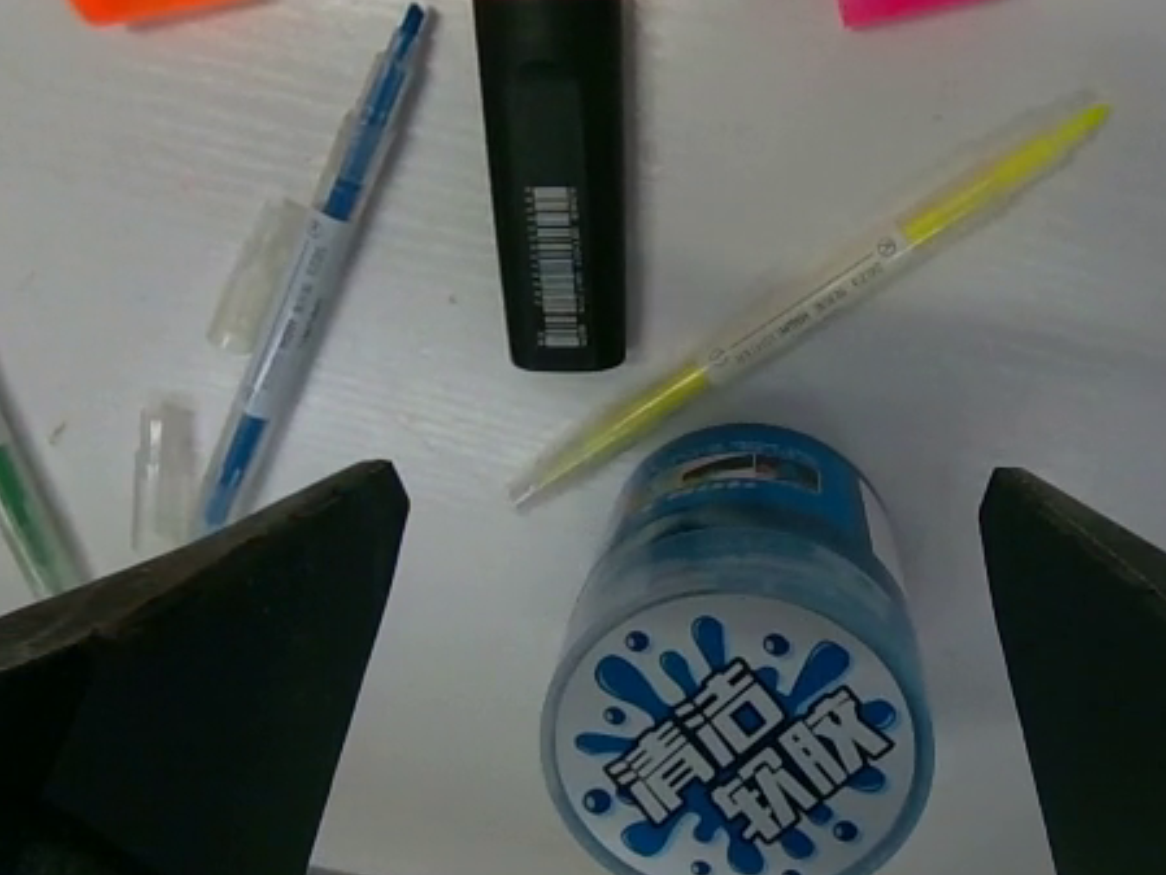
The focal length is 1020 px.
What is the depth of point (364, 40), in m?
0.200
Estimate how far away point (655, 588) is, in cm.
15.6
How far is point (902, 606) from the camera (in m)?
0.177
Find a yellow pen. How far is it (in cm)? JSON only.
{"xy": [1006, 167], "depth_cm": 19.8}
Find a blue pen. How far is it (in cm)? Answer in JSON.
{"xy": [273, 380], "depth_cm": 22.0}
